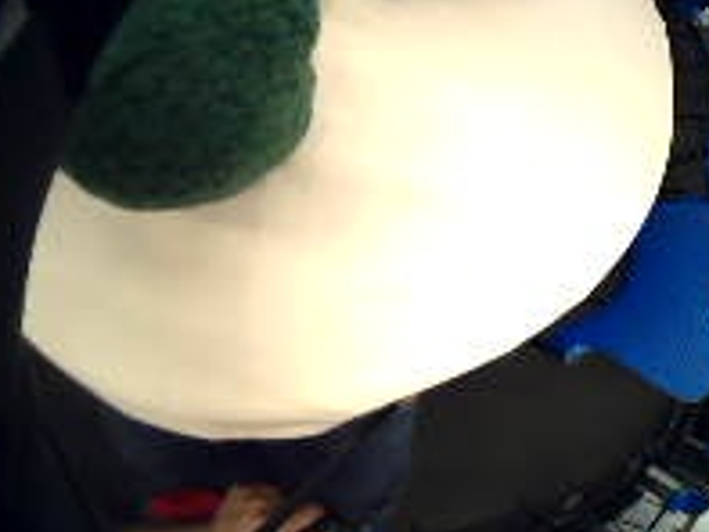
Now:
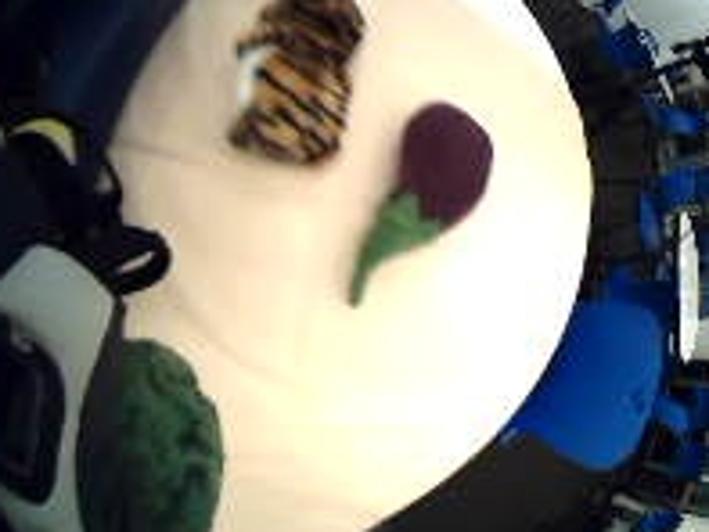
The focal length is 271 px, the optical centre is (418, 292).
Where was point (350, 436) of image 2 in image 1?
[385, 206]
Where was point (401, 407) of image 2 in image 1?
[468, 182]
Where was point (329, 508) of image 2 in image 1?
[333, 350]
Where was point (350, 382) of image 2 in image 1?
[394, 116]
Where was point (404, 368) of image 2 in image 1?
[475, 123]
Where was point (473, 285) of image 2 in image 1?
[557, 71]
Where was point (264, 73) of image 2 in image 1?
out of view
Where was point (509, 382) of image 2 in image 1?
[606, 220]
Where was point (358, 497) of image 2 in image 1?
[385, 337]
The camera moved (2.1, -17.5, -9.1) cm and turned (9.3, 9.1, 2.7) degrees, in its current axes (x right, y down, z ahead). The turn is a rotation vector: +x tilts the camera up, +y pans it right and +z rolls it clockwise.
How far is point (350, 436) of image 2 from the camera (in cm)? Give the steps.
Same point in image 1: (385, 206)
Lens distortion: too large to triangulate
Estimated depth: about 25.5 cm
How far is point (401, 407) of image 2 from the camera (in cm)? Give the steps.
Same point in image 1: (468, 182)
Lens distortion: too large to triangulate
Estimated depth: about 28.4 cm
